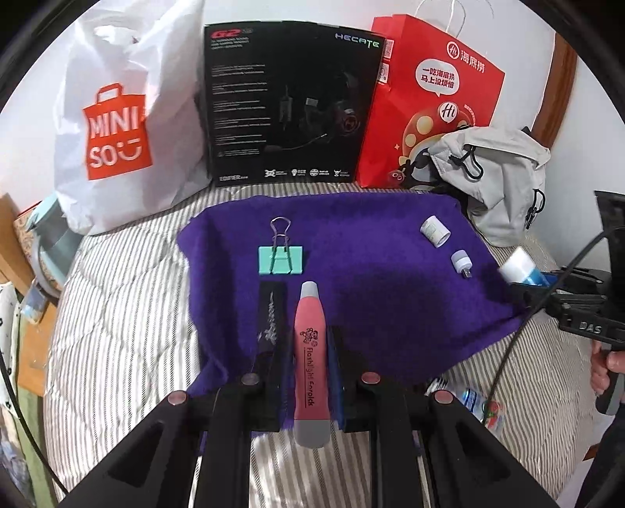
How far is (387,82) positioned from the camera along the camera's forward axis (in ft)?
0.708

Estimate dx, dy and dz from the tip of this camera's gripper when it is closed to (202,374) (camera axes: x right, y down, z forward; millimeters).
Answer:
(-70, 33, 7)

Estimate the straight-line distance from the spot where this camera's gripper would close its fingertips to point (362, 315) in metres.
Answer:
0.097

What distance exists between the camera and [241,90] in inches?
8.33

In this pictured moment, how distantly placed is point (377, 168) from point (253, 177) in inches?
7.07

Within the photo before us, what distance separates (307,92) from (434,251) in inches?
9.90

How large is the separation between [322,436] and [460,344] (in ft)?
0.605

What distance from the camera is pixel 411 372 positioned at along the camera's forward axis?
0.183 metres

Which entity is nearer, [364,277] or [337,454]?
[337,454]

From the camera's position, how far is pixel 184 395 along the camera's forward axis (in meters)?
0.064

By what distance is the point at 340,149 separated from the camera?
11.94 inches

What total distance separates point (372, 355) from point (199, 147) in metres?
0.308

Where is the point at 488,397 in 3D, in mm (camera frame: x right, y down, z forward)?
(184, 129, 169)

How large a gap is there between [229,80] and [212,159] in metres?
0.111

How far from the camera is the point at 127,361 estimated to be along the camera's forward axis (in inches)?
6.49

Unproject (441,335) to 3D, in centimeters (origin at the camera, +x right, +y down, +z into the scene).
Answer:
(13.2, 6.4, 20.7)

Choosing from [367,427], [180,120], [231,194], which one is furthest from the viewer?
[231,194]

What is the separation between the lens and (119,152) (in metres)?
0.165

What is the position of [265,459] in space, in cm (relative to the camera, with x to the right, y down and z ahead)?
(-3.2, 14.1, 13.7)

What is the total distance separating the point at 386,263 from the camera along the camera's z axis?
0.833ft

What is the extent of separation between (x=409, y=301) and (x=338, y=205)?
0.132 metres

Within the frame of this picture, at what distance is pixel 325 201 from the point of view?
0.262 m

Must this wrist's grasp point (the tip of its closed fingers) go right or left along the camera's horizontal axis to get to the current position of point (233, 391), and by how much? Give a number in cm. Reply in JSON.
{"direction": "left", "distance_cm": 2.4}

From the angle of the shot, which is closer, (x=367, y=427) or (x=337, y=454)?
(x=367, y=427)

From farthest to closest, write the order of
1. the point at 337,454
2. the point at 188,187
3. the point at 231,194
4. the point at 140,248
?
the point at 231,194, the point at 188,187, the point at 140,248, the point at 337,454

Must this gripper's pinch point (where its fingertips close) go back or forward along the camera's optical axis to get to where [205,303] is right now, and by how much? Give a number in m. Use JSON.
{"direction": "forward", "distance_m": 0.045}

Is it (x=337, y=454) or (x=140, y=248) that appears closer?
(x=337, y=454)
